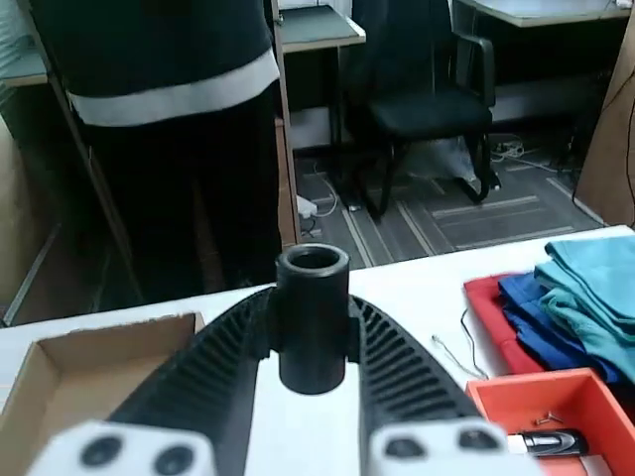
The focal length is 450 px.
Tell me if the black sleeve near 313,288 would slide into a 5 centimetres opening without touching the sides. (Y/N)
Y

